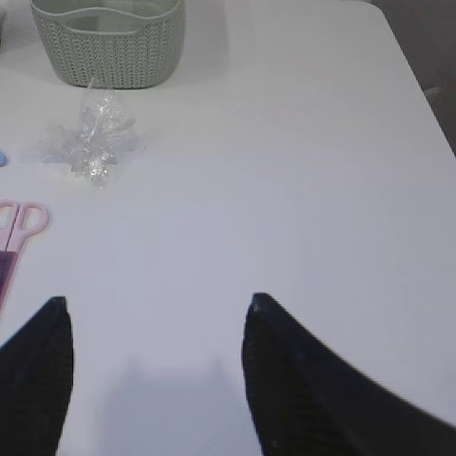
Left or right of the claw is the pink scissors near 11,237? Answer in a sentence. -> To grasp the pink scissors near 11,237, the jaws have to slide left.
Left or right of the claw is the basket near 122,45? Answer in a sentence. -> To grasp the basket near 122,45, the jaws have to slide left.
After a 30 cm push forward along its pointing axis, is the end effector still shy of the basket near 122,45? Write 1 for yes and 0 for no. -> 1
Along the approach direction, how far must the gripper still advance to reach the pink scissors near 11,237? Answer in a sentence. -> The approach depth from the fingertips to the pink scissors near 11,237 is about 254 mm.
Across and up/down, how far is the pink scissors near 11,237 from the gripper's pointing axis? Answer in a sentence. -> It's 118 mm to the left and 111 mm down in the gripper's frame.
